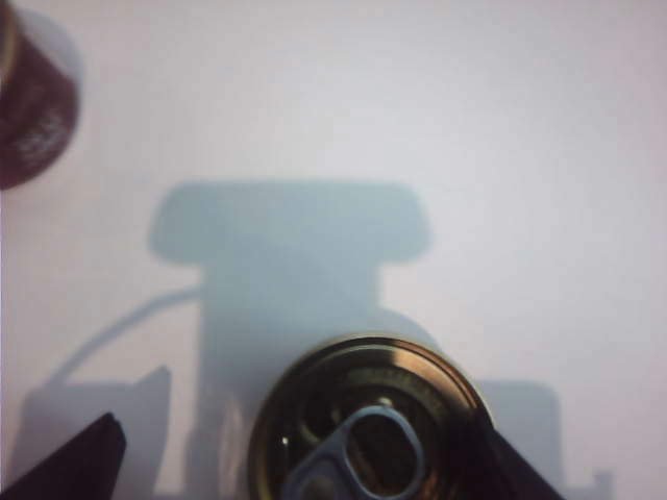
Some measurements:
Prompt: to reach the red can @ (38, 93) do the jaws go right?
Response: no

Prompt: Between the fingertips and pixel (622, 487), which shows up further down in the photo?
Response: pixel (622, 487)

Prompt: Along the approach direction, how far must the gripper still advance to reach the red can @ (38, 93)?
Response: 6.1 centimetres

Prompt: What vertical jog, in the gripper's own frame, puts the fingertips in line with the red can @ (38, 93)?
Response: up 5.2 centimetres

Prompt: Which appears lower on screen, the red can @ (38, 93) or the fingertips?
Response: the fingertips

